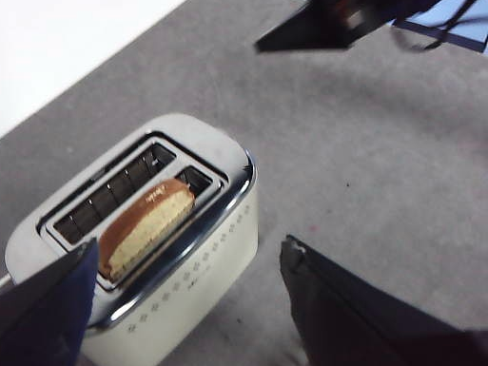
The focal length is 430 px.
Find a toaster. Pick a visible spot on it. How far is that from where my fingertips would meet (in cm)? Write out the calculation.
Where the fingertips would meet: pixel (190, 251), depth ~ 13.3 cm
Toaster: pixel (164, 297), depth ~ 39.8 cm
Ahead = object depth - fingertip depth = 39.8 - 13.3 = 26.5 cm
Right of the fingertips ~ -2.5 cm
Down from the fingertips ~ 9.6 cm
Total distance = sqrt(ahead**2 + right**2 + down**2) = sqrt(26.5**2 + (-2.5)**2 + 9.6**2) = 28.3 cm
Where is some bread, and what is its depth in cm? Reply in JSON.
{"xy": [146, 225], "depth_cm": 37.4}
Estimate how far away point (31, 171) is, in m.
0.725
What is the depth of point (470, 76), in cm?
72.3
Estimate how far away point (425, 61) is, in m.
0.762
